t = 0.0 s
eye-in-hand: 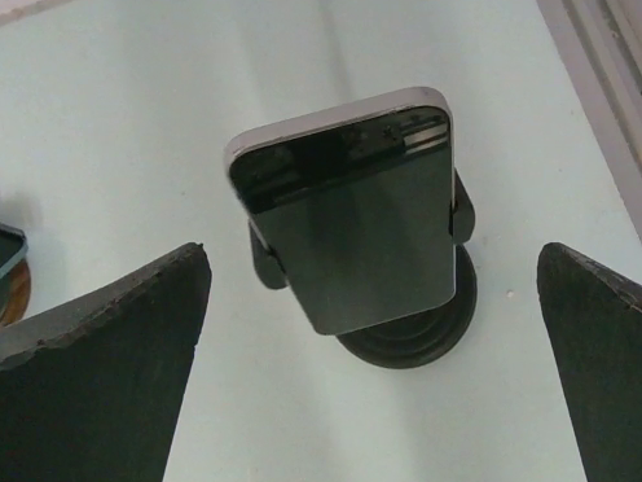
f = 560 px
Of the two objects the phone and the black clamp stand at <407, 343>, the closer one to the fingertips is the phone.
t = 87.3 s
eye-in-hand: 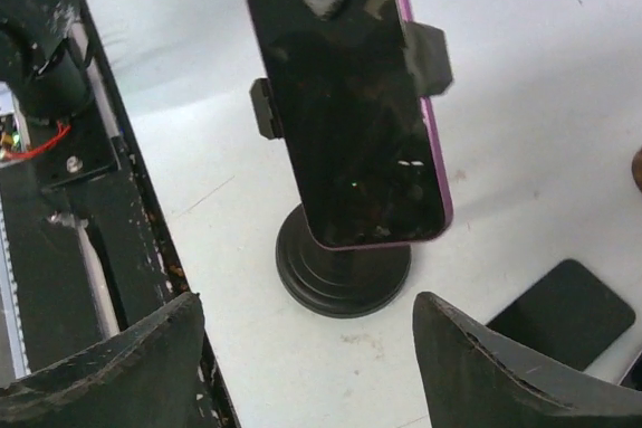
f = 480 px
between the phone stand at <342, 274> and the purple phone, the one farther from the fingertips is the phone stand.
